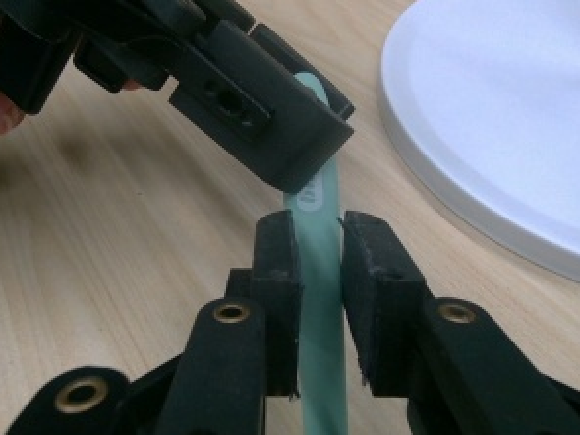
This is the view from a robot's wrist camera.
Quick one: depth of the mint-green utensil handle at (317, 250)? Roughly is fine.
9cm
what is distance of the spot at (573, 371) to the camera
Roughly is fine.
13cm
Report the depth value at the spot at (419, 203). Roughly is fine.
17cm
Depth estimate for the spot at (18, 71), please. Roughly is fine.
13cm
31cm — is the spot at (77, 237) closer than that to the camera? Reply YES or NO.
YES
